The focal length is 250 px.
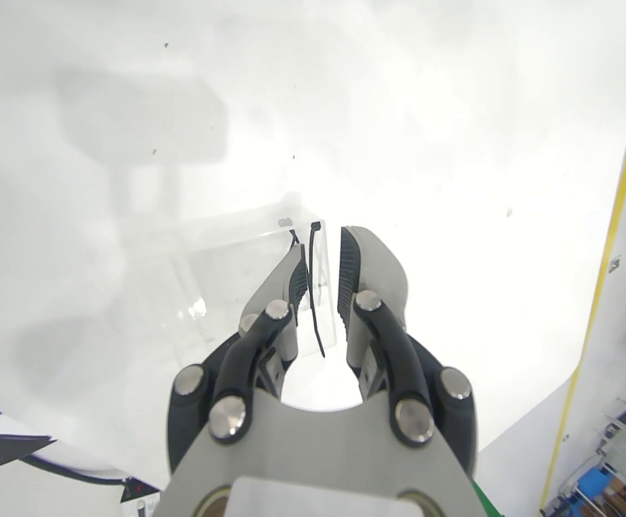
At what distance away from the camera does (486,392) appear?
1.237ft

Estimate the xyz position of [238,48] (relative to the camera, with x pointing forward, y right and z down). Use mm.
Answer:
(122, -39, -109)

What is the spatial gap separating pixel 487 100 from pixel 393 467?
0.800 ft

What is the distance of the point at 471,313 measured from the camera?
0.286 m

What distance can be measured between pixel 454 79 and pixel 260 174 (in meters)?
0.156

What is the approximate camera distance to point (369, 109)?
0.155 m

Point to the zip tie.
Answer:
(312, 297)

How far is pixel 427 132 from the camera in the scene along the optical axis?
17.5 centimetres

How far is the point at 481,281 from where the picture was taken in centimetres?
26.9

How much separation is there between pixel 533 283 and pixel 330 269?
0.962 ft

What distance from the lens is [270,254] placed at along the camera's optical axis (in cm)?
17.4

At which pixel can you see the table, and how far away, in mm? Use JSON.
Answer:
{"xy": [388, 109], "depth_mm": 159}

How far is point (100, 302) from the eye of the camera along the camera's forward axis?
0.499 feet

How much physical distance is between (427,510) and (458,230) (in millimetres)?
227

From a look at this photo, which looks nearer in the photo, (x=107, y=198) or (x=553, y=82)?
(x=107, y=198)

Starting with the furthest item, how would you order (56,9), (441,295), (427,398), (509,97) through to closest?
(441,295), (509,97), (56,9), (427,398)

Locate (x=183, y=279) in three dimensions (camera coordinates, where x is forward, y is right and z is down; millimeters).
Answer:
(162, -83, 12)

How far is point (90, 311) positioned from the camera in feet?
0.501

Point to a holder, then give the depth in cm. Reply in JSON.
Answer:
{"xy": [224, 248], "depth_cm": 16.2}
